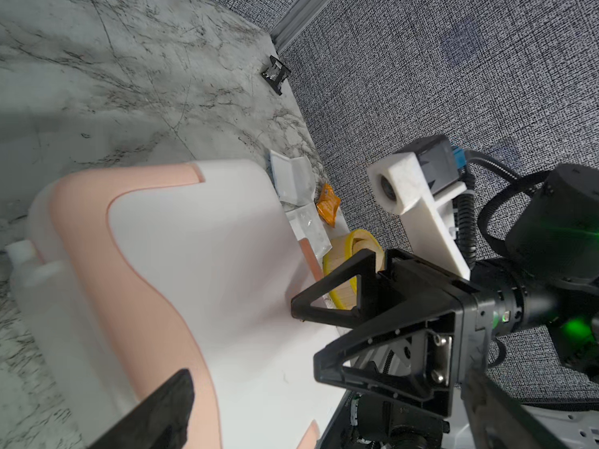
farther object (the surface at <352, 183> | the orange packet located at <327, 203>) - the surface at <352, 183>
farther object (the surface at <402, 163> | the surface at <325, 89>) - the surface at <325, 89>
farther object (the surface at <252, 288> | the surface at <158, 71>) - the surface at <158, 71>
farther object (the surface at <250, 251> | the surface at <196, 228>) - the surface at <250, 251>
